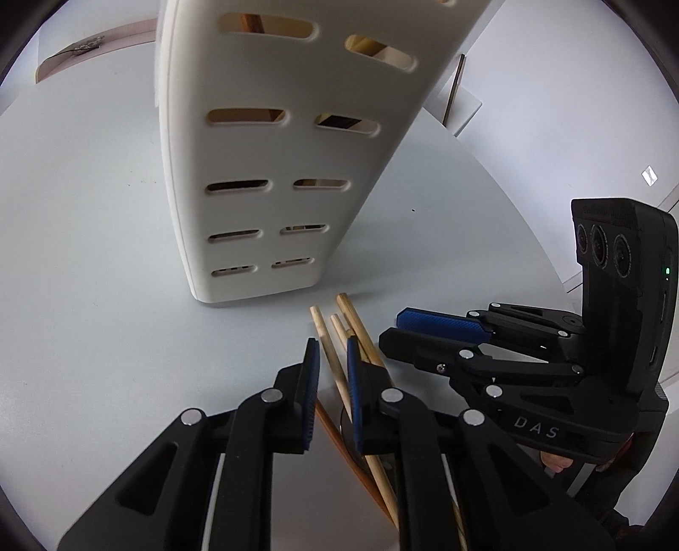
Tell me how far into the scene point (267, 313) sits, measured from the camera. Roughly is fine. It's 14 cm away.
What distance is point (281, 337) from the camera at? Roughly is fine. Its depth is about 14 cm.
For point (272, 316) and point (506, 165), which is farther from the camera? Point (506, 165), I'd say.
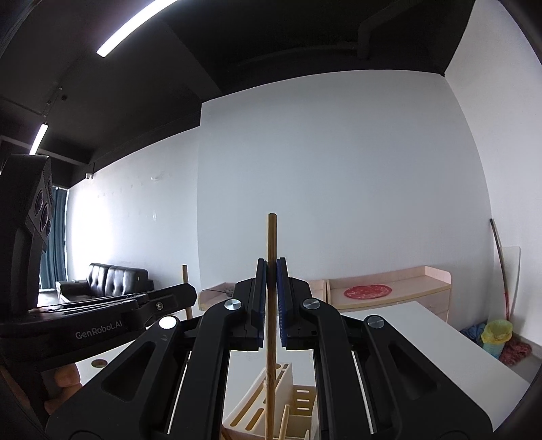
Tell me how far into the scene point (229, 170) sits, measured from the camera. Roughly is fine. It's 175 cm away.
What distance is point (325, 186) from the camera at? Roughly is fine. Its depth is about 150 cm.
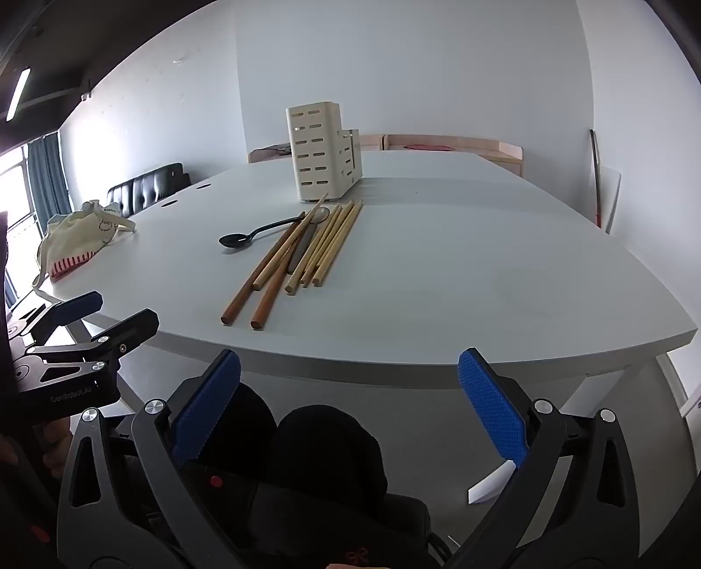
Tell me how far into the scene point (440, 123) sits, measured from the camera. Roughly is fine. It's 148 cm away.
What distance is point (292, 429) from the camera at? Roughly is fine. Its depth is about 29 cm.
